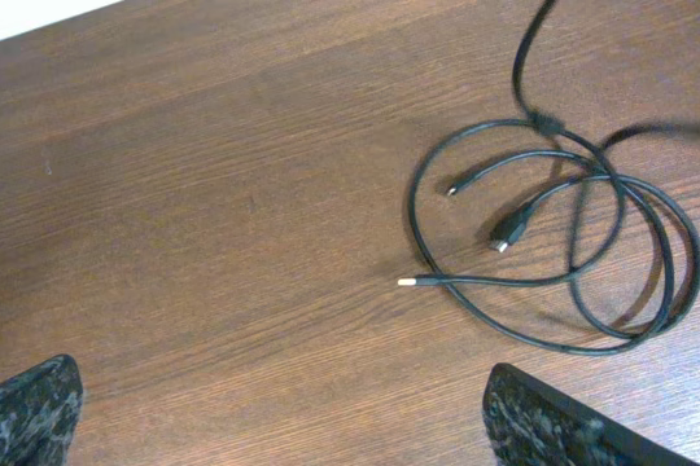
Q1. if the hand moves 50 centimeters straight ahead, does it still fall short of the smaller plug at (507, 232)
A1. No.

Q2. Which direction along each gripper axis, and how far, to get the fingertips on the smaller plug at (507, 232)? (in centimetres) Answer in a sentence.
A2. Move 18.6 centimeters to the right, 8.6 centimeters down and 25.5 centimeters forward.

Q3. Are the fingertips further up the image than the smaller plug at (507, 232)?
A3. No.

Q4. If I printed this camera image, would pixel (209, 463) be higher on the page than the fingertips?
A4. No.

